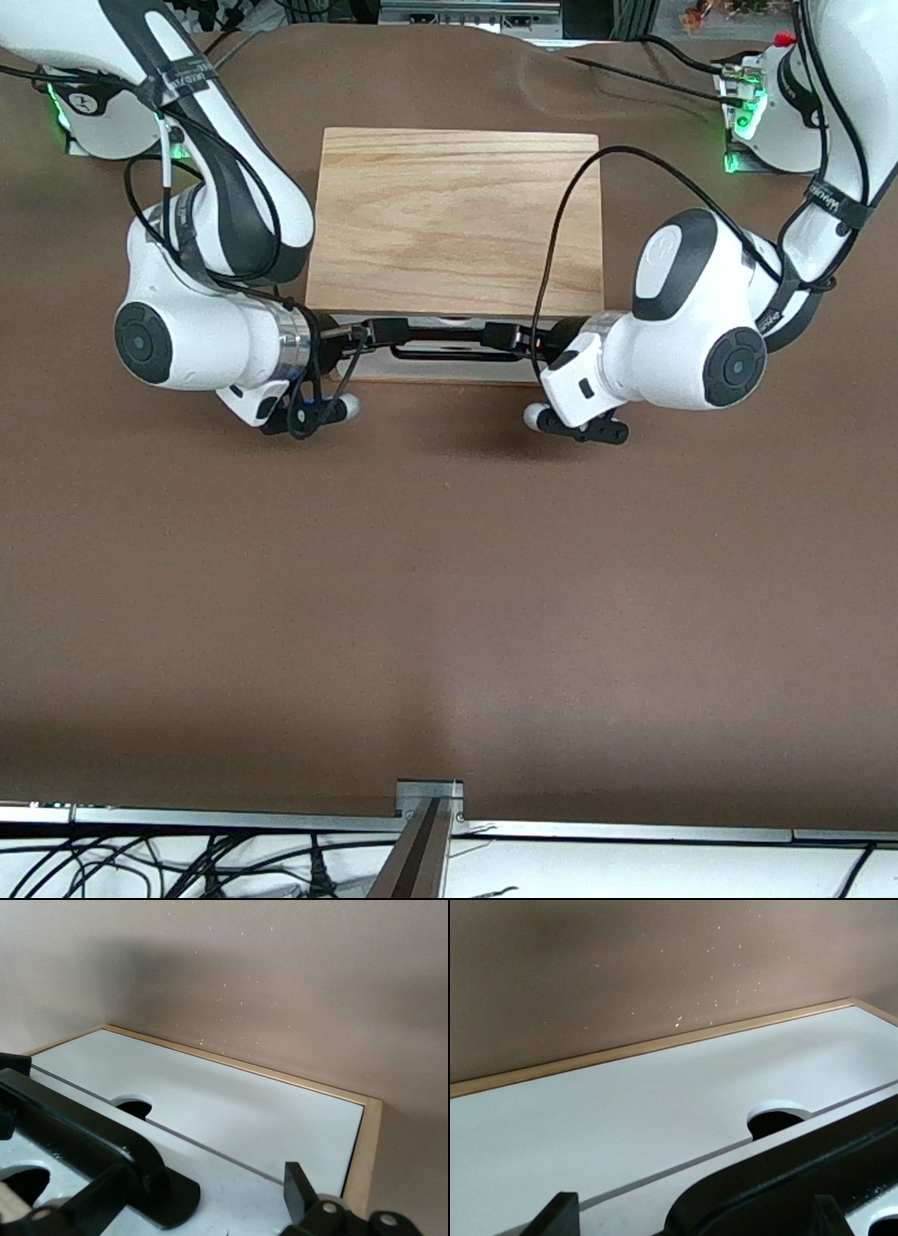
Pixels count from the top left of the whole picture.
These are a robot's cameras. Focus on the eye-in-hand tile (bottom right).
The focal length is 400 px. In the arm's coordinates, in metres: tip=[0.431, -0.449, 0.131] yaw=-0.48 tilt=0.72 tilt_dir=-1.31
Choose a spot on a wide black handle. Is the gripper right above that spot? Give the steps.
Wide black handle: at (821, 1161)
Where the gripper would land: (697, 1202)
Offset right in the picture: about 0.045 m
Offset up in the picture: about 0.019 m
Picture right, in the arm's axes = (cos(yaw), sin(yaw)) = (cos(-0.48), sin(-0.48)) = (0.887, -0.462)
Picture up, in the arm's axes = (-sin(yaw), cos(yaw)) = (0.462, 0.887)
Move = offset right * picture right + offset up * picture up = 0.045 * (0.887, -0.462) + 0.019 * (0.462, 0.887) = (0.049, -0.004) m
New position = tip + move = (0.431, -0.449) + (0.049, -0.004) = (0.480, -0.453) m
Distance to move = sqrt(0.049^2 + (-0.004)^2) = 0.049 m
Lined up (within 0.02 m)? 0.049 >= 0.02, so no
